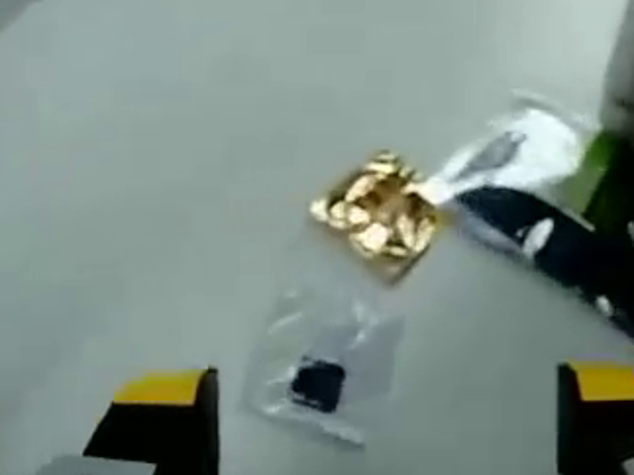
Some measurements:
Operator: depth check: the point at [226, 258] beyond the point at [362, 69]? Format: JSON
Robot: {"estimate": false}
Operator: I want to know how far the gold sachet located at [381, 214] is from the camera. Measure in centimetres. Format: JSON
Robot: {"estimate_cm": 21.8}
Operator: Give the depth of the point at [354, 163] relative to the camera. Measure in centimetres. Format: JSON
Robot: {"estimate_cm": 24.1}
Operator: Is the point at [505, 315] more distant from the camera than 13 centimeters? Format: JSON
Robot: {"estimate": true}
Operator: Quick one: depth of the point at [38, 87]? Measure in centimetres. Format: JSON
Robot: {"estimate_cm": 40.1}
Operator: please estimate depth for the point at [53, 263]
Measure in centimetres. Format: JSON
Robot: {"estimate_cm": 25.0}
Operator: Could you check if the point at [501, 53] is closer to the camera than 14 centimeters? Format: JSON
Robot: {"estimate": false}
